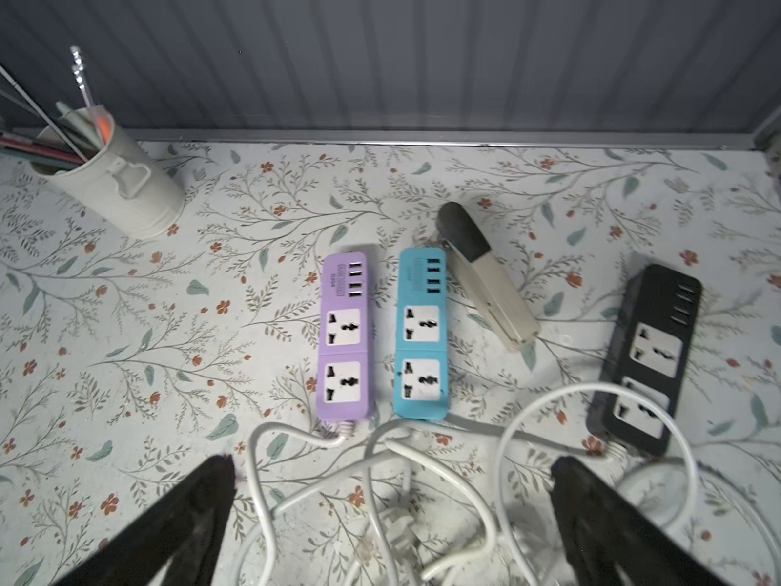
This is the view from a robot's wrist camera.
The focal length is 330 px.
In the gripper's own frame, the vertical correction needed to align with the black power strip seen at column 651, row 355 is 3.4 inches down.
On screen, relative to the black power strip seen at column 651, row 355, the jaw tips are lower.
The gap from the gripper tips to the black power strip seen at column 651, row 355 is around 11.4 inches.
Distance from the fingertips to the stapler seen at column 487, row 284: 9.3 inches.
